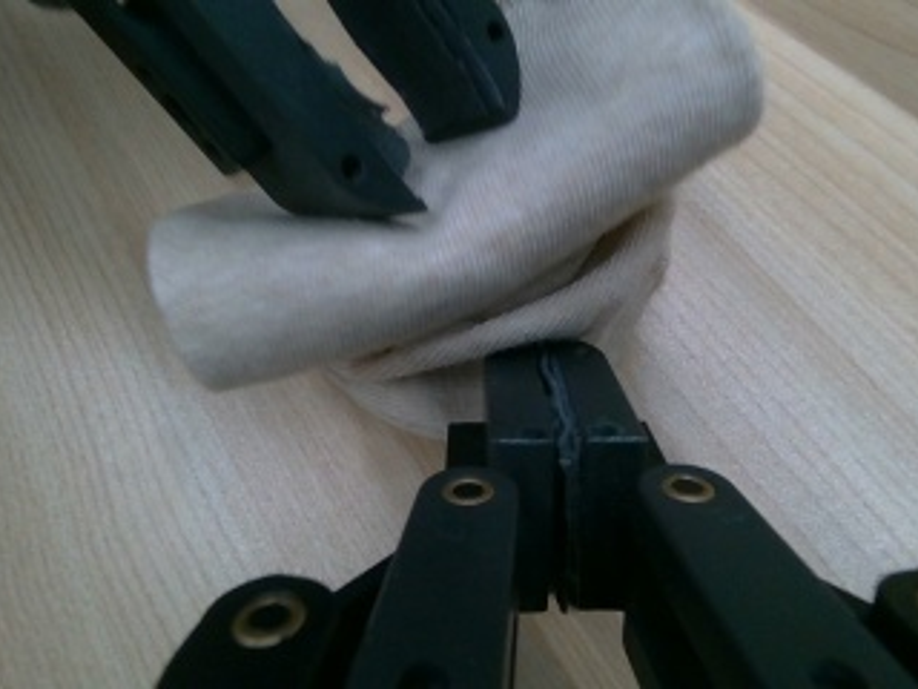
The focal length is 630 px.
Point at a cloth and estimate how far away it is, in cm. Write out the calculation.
Position in the image: (380, 302)
Endpoints: (227, 386), (753, 52)
Size in pixels = sqrt((753 - 227)^2 + (386 - 52)^2) = 623 px
Physical size: about 7.8 cm
Distance = focal length * physical size / size in pixels = 630 * 7.8 / 623 = 7.9 cm
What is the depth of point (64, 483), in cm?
11.4
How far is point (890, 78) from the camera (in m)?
0.14
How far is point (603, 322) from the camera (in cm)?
8.4
